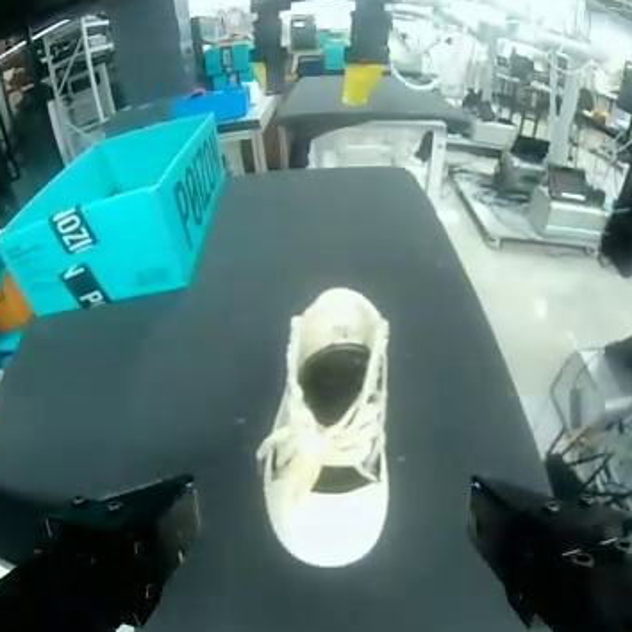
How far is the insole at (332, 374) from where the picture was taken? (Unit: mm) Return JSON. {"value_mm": 315}
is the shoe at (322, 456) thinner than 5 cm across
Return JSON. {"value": false}
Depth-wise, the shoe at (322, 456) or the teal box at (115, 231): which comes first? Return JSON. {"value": "shoe"}
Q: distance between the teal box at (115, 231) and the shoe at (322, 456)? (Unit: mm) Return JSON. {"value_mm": 375}
